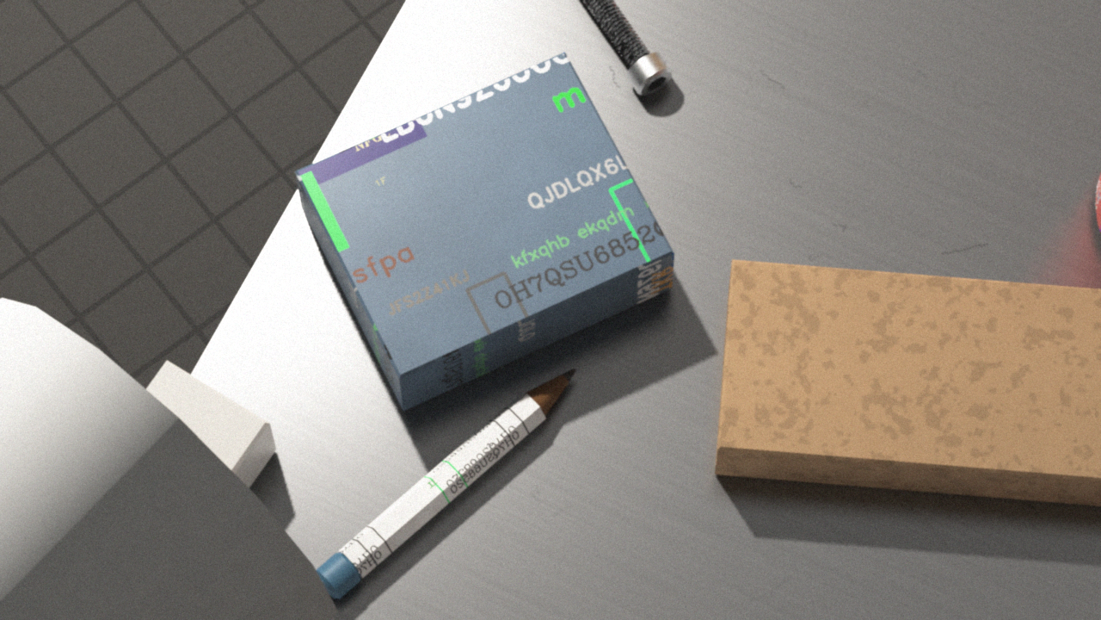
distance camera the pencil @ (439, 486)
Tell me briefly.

Maybe 0.974 m.

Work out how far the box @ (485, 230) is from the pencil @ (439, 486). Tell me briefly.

Just about 0.074 m.

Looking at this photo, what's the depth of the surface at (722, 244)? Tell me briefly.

About 1.012 m from the camera.

